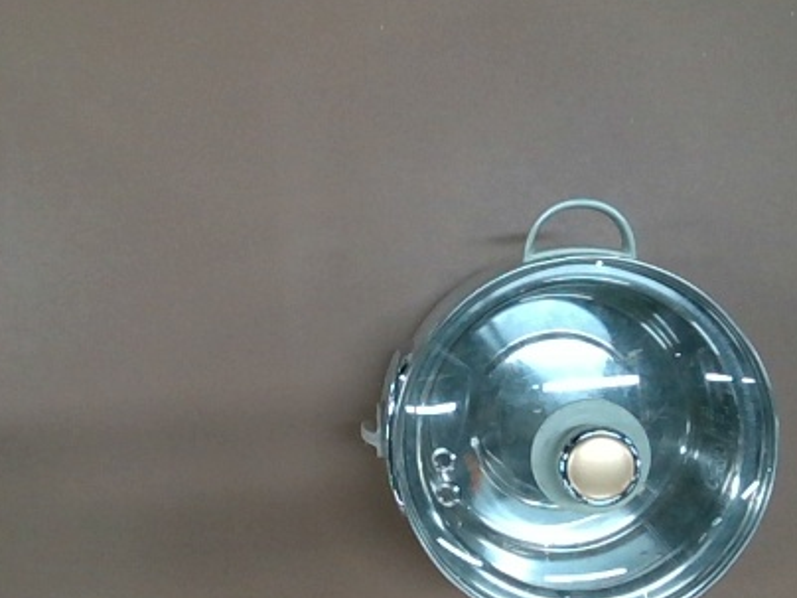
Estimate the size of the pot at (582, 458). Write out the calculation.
True size ~ 25.4 cm
Opposite edges: (443, 302), (718, 577)
Size in the image = sqrt((718 - 443)**2 + (577 - 302)**2) = 389 px
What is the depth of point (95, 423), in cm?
62.7
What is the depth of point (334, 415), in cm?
61.7
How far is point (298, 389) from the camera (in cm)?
61.7
